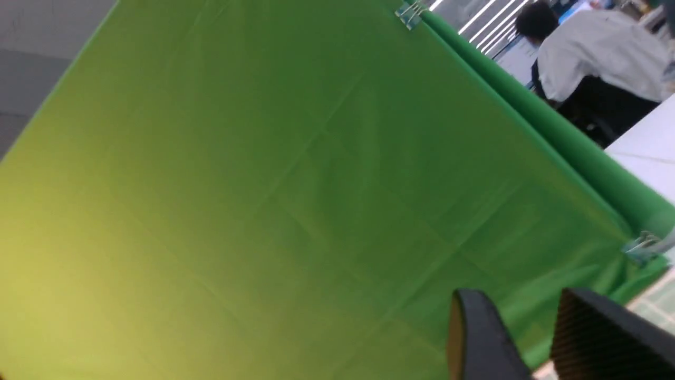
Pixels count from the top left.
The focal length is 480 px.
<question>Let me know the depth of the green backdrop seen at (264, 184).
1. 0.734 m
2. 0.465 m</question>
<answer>1.</answer>
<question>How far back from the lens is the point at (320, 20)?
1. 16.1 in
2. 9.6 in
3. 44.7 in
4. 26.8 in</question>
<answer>4.</answer>
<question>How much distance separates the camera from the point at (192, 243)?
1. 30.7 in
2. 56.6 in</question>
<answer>1.</answer>
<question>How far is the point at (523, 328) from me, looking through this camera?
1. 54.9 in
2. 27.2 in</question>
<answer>2.</answer>
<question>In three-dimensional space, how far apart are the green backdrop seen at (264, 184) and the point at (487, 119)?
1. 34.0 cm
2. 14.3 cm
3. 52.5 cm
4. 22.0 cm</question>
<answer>1.</answer>
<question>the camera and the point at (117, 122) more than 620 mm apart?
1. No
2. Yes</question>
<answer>2.</answer>
